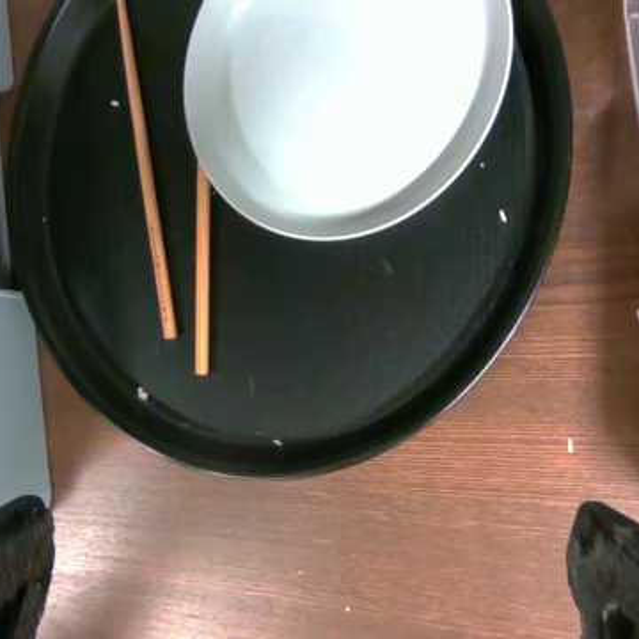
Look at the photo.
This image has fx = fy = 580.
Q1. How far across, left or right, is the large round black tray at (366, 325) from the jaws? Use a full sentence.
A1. The left/right gap between the gripper fingers and the large round black tray at (366, 325) measures 3 centimetres to the right.

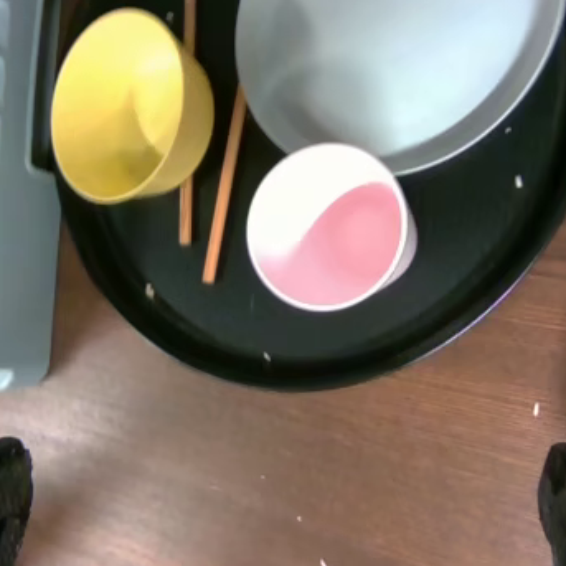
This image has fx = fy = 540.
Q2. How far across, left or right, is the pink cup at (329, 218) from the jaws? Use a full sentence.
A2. The left/right gap between the gripper fingers and the pink cup at (329, 218) measures 2 centimetres to the right.

